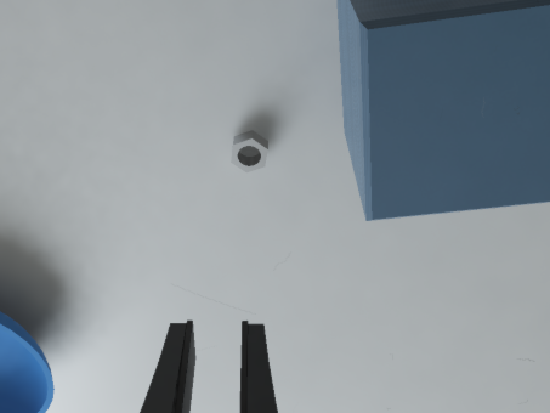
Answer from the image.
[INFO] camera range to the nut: 204 mm.
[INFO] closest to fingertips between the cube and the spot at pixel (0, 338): The cube.
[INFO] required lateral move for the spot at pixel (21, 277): Left.
